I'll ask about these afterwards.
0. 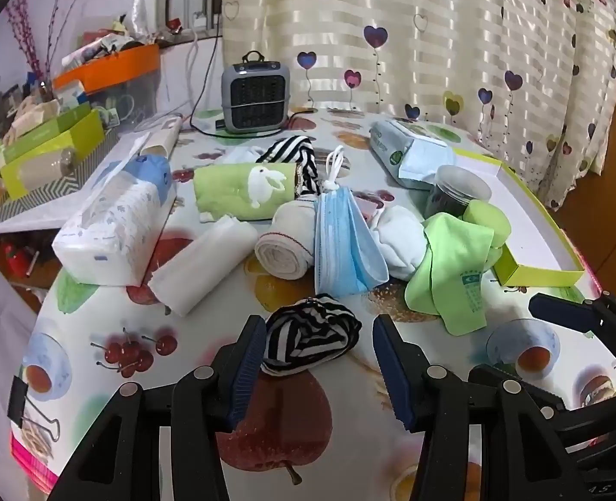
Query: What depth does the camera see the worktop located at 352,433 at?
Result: 13.7 centimetres
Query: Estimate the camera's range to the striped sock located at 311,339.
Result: 16.6 centimetres
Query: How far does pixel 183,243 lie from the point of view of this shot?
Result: 24.6 centimetres
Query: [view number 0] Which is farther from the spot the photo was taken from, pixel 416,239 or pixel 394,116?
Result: Pixel 394,116
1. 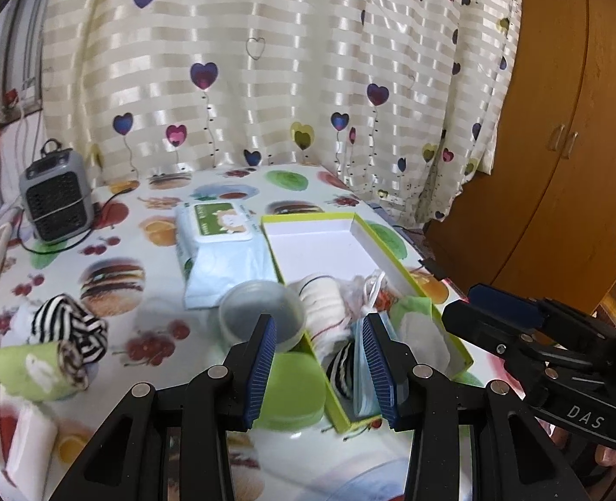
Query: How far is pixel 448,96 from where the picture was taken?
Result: 67.6 centimetres
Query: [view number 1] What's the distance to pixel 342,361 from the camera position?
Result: 20.8 centimetres
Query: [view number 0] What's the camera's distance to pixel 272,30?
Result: 46.3 centimetres
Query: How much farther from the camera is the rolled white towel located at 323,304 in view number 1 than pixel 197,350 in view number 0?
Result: 6.0 centimetres
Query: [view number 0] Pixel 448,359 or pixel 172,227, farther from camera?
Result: Pixel 172,227
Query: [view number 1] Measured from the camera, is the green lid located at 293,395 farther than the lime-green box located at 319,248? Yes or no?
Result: No
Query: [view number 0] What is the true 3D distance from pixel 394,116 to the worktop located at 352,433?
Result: 68.8 centimetres
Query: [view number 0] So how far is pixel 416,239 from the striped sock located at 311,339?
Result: 11.5 centimetres
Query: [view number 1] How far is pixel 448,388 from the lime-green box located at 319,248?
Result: 31.3 centimetres
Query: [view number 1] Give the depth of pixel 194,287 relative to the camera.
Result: 23.1 centimetres
